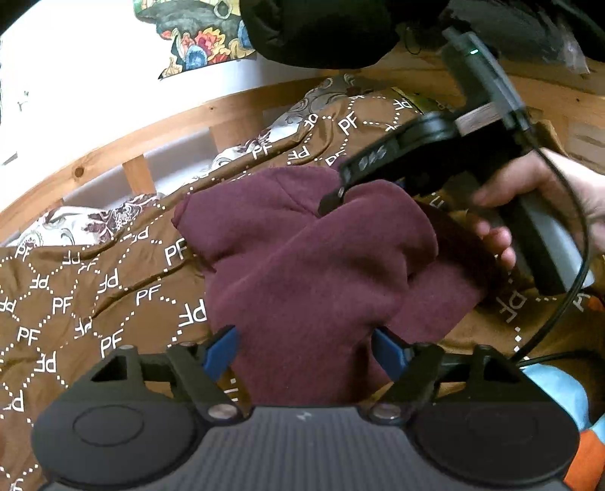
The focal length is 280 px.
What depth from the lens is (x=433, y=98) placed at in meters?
0.434

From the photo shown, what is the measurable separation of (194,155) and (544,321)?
0.596 meters

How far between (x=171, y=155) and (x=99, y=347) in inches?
15.35

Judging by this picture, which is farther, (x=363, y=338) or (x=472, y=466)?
(x=363, y=338)

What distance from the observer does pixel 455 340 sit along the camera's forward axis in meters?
0.179

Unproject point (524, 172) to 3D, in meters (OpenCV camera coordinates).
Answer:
(0.123, -0.051, 0.116)

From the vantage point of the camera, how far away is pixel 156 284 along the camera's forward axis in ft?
0.937

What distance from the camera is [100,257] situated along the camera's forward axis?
1.029 ft

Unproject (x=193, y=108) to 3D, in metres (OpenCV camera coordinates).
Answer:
(-0.212, -0.290, 0.439)

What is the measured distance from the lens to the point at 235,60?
487 mm

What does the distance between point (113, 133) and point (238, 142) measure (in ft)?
0.871

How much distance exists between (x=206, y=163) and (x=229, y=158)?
0.084 m

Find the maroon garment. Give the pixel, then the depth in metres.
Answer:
(314, 272), 0.158 metres

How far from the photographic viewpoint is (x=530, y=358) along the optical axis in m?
0.147

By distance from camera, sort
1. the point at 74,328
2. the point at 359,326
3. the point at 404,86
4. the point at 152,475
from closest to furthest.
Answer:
the point at 152,475 < the point at 359,326 < the point at 74,328 < the point at 404,86

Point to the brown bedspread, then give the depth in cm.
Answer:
(87, 302), 26.5 cm

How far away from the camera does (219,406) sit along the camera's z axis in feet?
0.198

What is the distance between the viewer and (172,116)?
425mm
